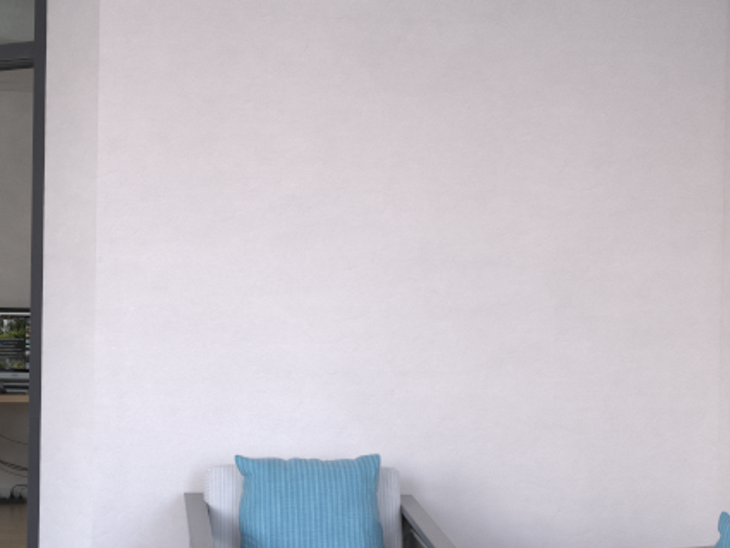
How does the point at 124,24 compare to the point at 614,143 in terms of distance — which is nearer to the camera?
the point at 124,24

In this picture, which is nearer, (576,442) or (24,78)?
(576,442)

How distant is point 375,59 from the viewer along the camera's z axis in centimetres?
543

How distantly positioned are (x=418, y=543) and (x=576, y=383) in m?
0.93

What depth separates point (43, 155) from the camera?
17.5ft

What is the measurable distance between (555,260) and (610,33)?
2.77ft

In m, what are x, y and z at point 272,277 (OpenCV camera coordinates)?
(-0.33, 0.01, 5.34)

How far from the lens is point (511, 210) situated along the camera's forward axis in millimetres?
5541

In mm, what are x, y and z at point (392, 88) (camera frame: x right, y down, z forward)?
(93, -656, 5440)

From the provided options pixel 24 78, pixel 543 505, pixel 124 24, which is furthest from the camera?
pixel 24 78

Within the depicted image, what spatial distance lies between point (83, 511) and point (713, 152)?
103 inches

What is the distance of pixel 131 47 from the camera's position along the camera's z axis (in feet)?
17.1

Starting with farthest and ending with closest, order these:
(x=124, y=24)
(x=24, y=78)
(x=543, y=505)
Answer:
(x=24, y=78), (x=543, y=505), (x=124, y=24)

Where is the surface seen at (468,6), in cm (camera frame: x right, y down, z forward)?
(36, -95, 550)

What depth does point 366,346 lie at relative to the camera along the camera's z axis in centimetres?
542

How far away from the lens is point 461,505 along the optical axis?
5.50 m

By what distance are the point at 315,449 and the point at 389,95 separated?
128 centimetres

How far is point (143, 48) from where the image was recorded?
206 inches

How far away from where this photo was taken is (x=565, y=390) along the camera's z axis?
5590 mm

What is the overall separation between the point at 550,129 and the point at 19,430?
5.40 m

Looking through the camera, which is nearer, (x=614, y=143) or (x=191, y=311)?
(x=191, y=311)

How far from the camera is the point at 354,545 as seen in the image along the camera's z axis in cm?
487

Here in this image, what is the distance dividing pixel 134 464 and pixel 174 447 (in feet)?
0.49
